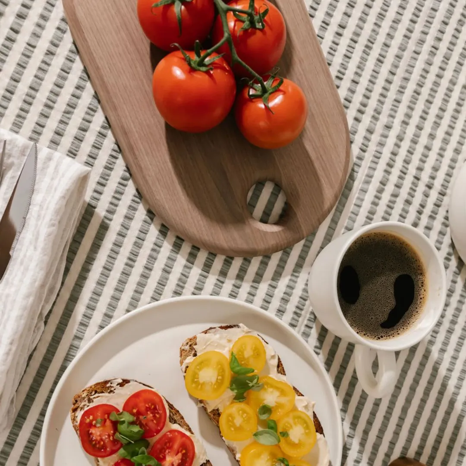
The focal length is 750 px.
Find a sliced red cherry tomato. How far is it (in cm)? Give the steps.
Pixel: (99, 431)
Endpoints: (97, 404), (101, 458)
Apparent size = √((101 − 97)² + (458 − 404)²) = 54 px
Actual size ≈ 3.7 cm
Depth = focal length × actual size ÷ apparent size = 750 × 3.7 ÷ 54 = 51.4 cm
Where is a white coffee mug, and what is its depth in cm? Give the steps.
Pixel: (341, 326)
Endpoints: (375, 396), (376, 223)
Apparent size = √((376 − 375)² + (396 − 223)²) = 173 px
Actual size ≈ 12.3 cm
Depth = focal length × actual size ÷ apparent size = 750 × 12.3 ÷ 173 = 53.3 cm
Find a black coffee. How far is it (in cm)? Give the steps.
Pixel: (382, 285)
Endpoints: (380, 232), (382, 338)
Apparent size = √((382 − 380)² + (338 − 232)²) = 106 px
Actual size ≈ 7.7 cm
Depth = focal length × actual size ÷ apparent size = 750 × 7.7 ÷ 106 = 54.5 cm
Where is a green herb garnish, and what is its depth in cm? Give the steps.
Pixel: (244, 385)
Endpoints: (231, 391), (258, 379)
Apparent size = √((258 − 231)² + (391 − 379)²) = 30 px
Actual size ≈ 2.1 cm
Depth = focal length × actual size ÷ apparent size = 750 × 2.1 ÷ 30 = 52.5 cm
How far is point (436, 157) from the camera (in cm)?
60.8
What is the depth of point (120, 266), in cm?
56.6
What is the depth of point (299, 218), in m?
0.567
